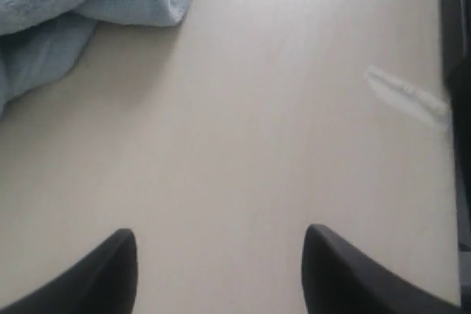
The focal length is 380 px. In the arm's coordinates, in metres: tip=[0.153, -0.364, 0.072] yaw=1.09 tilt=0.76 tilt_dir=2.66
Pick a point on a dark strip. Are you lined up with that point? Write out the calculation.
Dark strip: pixel (455, 118)
Spot straight below the gripper: (223, 297)
Gap right in the image ≈ 0.147 m
Gap up in the image ≈ 0.109 m
Image right, in the arm's axes = (cos(yaw), sin(yaw)) = (cos(1.09), sin(1.09)) = (0.462, 0.887)
Image up, in the arm's axes = (-sin(yaw), cos(yaw)) = (-0.887, 0.462)
Move = gap right × image right + gap up × image up = 0.147 × (0.462, 0.887) + 0.109 × (-0.887, 0.462) = (-0.029, 0.181) m
New position = tip + move = (0.153, -0.364) + (-0.029, 0.181) = (0.124, -0.183) m
Distance to move = √((-0.029)² + 0.181²) = 0.183 m
Lined up (within 0.02 m)? 0.183 ≥ 0.02, so no
